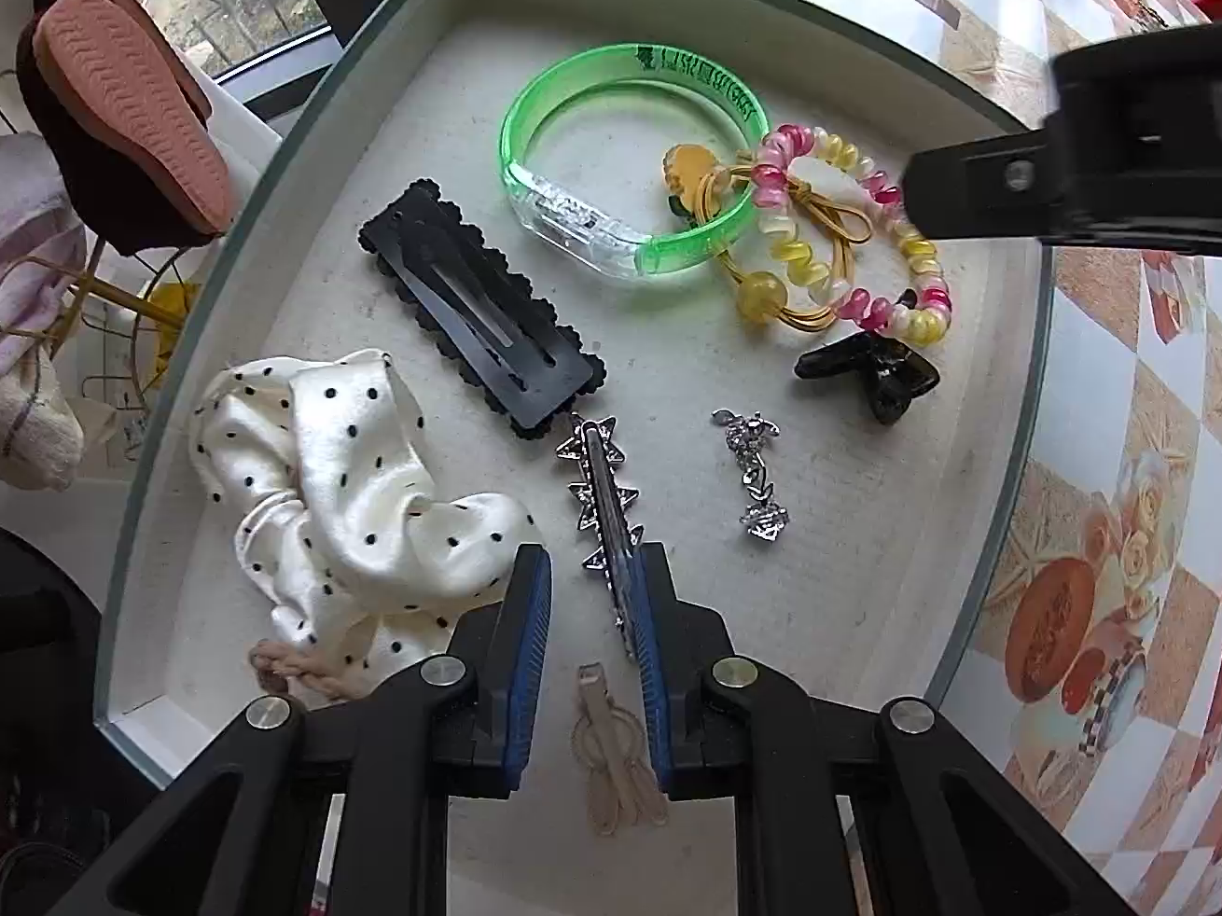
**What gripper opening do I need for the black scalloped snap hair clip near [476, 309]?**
2.9 cm

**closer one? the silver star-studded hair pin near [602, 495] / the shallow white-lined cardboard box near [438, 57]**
the silver star-studded hair pin

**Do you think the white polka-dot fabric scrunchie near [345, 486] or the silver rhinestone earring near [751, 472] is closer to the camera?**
the white polka-dot fabric scrunchie

